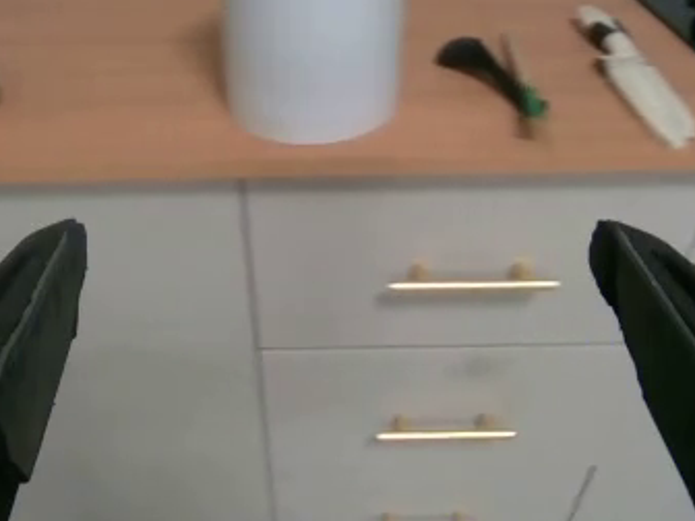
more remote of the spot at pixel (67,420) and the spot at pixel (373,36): The spot at pixel (67,420)
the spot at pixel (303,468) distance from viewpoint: 771 millimeters
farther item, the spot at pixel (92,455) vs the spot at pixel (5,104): The spot at pixel (92,455)
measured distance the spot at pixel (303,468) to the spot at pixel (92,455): 240 millimeters
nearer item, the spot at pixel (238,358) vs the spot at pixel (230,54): The spot at pixel (230,54)
